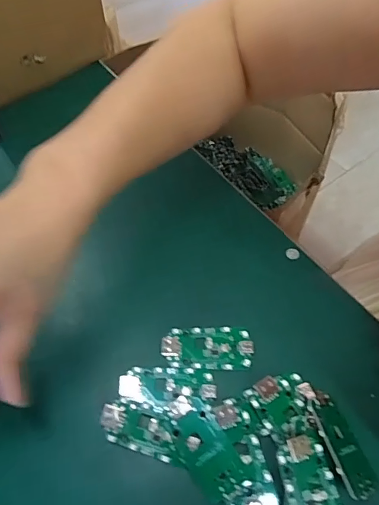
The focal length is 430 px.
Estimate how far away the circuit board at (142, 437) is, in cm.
28.6
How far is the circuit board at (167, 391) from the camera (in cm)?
29.9
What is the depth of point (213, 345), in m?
0.31
